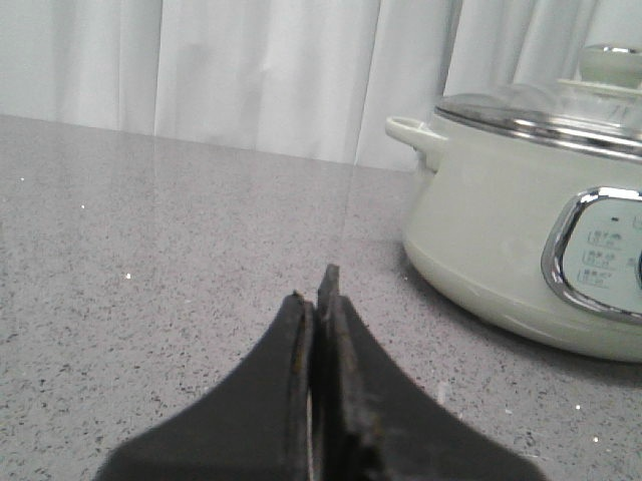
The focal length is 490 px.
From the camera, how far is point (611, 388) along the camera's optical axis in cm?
29.4

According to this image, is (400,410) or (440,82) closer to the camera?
(400,410)

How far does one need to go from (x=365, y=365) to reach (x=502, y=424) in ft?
0.658

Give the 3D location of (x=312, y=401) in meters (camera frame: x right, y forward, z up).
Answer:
(-0.002, 0.104, -0.038)

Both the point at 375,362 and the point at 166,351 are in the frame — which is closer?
the point at 375,362

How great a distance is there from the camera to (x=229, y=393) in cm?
7.4

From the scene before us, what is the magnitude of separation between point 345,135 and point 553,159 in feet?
1.652

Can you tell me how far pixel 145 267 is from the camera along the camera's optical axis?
1.177 ft

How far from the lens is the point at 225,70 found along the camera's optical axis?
727 mm

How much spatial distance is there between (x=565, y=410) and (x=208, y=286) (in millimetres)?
231

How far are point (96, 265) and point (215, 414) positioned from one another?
32.0 cm

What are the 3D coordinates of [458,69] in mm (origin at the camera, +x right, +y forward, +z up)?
(201, 723, 218)

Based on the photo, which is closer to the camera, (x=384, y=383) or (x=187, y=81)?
(x=384, y=383)

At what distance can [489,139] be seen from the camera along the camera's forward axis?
0.308 metres

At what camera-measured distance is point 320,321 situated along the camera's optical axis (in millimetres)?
118

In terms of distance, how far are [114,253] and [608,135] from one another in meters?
0.337

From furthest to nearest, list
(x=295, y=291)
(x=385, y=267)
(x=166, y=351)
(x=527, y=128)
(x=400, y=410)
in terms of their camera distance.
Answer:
(x=385, y=267) > (x=295, y=291) > (x=527, y=128) > (x=166, y=351) > (x=400, y=410)

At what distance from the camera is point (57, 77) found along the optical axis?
0.729m

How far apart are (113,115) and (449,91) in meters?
0.506

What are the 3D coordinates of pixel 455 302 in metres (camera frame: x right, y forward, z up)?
(0.095, 0.348, -0.059)

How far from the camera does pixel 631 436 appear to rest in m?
0.254

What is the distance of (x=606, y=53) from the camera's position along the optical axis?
1.123 ft

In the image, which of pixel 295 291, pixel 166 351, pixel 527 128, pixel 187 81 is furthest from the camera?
pixel 187 81
